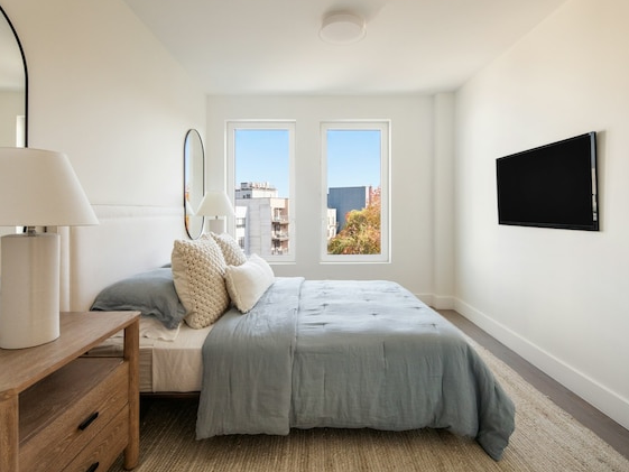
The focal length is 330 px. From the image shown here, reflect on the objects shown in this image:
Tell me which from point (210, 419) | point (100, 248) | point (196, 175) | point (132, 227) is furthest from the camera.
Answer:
point (196, 175)

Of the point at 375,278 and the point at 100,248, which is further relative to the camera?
the point at 375,278

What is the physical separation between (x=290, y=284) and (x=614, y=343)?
213 cm

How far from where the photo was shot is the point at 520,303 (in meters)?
2.83

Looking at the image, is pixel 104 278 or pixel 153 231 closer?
pixel 104 278

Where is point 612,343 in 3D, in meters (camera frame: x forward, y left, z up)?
(1.97, -1.78, -0.64)

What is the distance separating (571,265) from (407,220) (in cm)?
199

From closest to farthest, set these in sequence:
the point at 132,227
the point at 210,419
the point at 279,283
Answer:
1. the point at 210,419
2. the point at 132,227
3. the point at 279,283

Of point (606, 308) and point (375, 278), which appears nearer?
point (606, 308)

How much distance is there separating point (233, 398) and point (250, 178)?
306 cm

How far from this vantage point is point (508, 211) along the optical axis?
293cm

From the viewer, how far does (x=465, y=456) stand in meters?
1.62

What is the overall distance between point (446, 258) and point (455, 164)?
3.77 feet

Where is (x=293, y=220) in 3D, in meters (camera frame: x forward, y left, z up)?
(4.21, 0.27, 0.20)

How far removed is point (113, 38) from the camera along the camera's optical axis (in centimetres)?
213

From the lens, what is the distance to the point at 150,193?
2613 millimetres

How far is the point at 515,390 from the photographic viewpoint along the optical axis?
7.35ft

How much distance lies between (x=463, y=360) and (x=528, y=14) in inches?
99.0

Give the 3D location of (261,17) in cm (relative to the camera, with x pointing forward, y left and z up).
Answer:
(245, 39, 162)

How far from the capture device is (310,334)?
1.72 metres

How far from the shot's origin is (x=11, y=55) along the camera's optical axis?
1.42 meters

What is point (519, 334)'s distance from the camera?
2.84 metres

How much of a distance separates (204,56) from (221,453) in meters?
3.12
